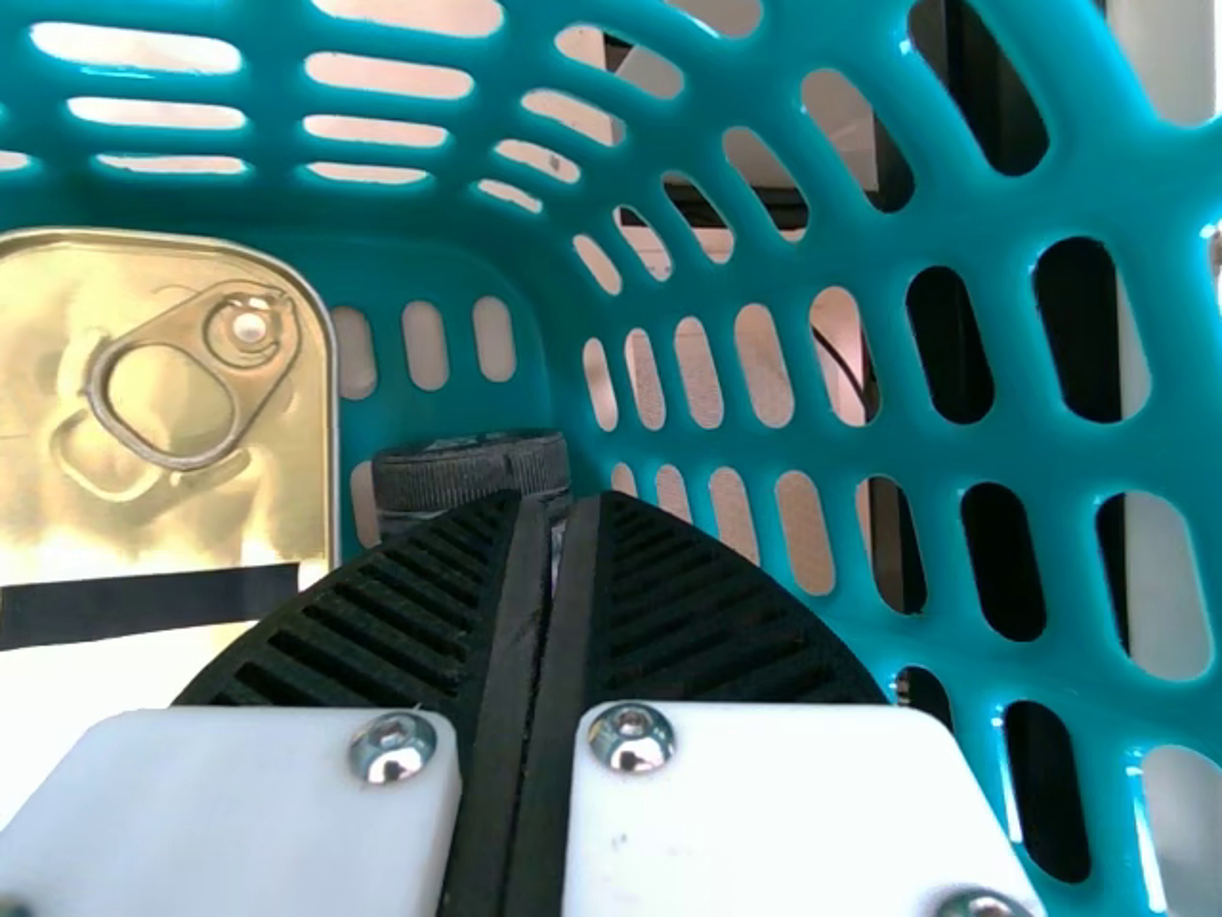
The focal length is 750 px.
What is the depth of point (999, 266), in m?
0.090
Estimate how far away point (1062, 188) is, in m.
0.082
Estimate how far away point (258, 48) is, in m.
0.096
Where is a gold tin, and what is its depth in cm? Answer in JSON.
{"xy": [191, 381], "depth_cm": 11.2}
